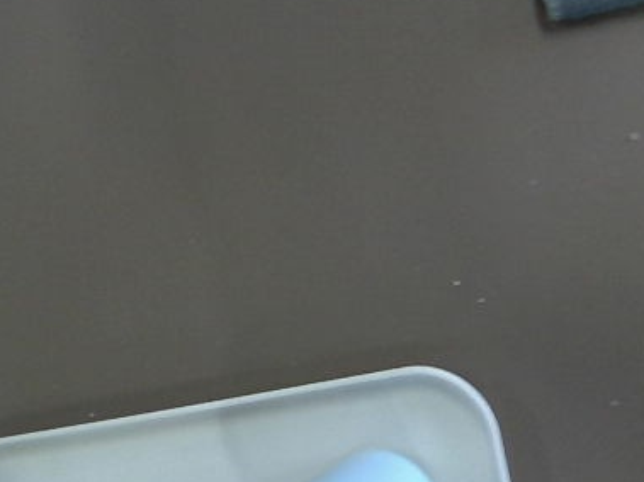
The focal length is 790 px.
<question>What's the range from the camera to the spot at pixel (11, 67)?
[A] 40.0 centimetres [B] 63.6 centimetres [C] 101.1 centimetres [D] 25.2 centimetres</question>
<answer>A</answer>
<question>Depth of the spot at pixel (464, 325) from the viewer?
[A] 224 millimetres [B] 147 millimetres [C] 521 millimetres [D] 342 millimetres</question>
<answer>D</answer>
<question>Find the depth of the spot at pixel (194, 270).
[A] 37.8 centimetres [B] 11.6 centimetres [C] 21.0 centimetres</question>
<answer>A</answer>
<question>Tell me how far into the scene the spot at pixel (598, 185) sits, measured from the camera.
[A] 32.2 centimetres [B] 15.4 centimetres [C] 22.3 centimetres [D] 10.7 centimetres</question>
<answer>A</answer>
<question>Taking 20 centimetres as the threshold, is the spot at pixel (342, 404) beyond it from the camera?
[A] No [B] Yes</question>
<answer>B</answer>
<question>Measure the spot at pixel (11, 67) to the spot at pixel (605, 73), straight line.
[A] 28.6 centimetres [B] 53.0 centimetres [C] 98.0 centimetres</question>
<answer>A</answer>
